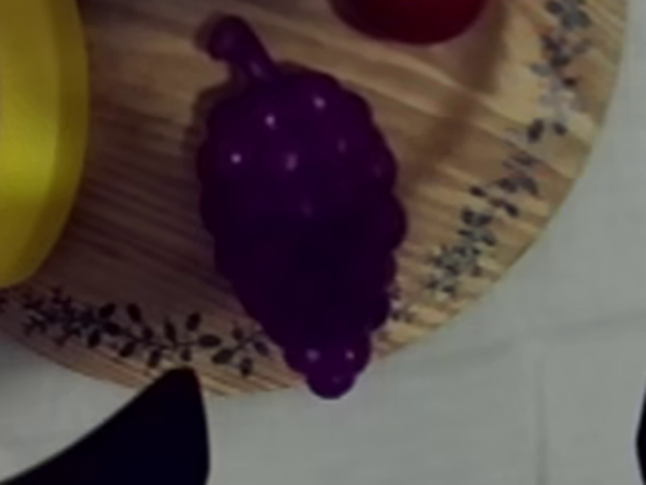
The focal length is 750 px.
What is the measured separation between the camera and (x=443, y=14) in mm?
236

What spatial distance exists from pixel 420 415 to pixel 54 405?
161mm

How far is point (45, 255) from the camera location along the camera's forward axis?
259 mm

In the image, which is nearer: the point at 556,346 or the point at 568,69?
the point at 568,69

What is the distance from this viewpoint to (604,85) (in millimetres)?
277

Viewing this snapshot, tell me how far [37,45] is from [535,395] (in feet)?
0.831

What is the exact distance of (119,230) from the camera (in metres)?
0.284

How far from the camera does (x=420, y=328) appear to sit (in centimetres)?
29.6

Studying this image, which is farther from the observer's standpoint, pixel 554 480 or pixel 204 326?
pixel 554 480

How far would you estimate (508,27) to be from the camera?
273mm

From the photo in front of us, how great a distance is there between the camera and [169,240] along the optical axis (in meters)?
0.287

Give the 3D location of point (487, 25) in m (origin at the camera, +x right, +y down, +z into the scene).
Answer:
(0.063, -0.084, 0.273)

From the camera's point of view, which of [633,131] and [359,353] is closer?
[359,353]

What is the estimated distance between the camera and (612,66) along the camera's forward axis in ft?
0.904

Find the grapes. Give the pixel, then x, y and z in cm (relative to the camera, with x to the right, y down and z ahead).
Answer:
[303, 225], at (-0.6, -0.6, 23.8)

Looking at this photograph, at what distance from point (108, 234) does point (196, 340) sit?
0.054 meters

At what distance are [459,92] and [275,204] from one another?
92 mm

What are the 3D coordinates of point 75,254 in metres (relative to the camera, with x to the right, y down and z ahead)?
(-0.097, 0.005, 0.281)
